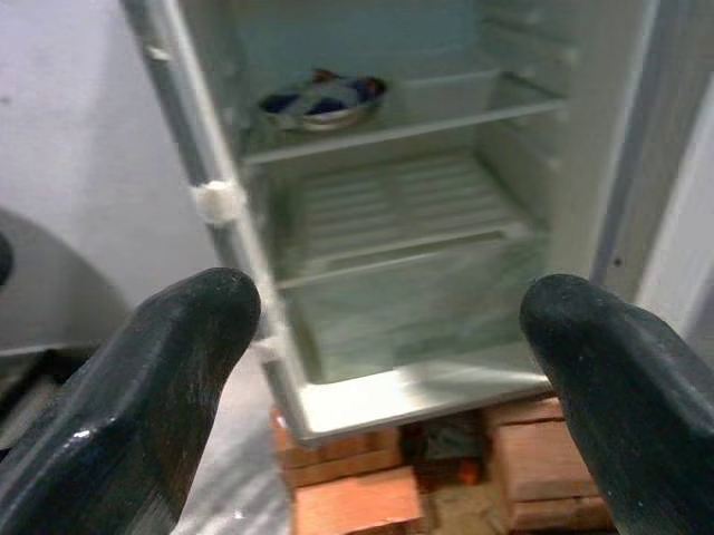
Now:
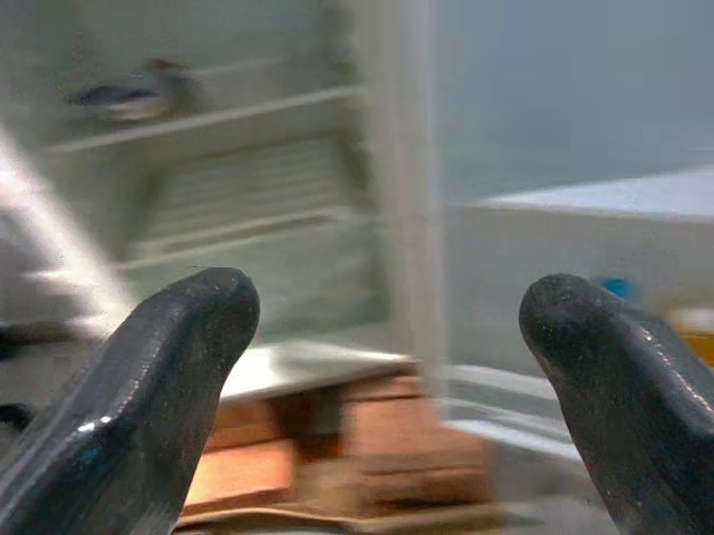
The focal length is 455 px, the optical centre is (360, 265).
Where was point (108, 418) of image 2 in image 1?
on the gripper
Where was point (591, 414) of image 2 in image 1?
on the gripper
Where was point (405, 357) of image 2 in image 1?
hidden
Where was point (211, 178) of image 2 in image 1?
[344, 193]
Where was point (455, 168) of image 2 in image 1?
out of view
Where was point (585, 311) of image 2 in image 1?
on the gripper
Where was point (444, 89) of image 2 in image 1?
out of view
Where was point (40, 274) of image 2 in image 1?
hidden
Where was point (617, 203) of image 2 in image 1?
out of view
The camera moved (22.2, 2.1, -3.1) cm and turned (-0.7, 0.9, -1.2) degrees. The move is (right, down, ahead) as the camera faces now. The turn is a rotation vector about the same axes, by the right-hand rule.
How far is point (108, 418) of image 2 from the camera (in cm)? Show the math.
Same point in image 1: it moves with the camera, so can't triangulate
Depth ≈ 5.5 cm
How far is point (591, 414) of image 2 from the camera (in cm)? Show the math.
Same point in image 1: it moves with the camera, so can't triangulate
Depth ≈ 8.0 cm
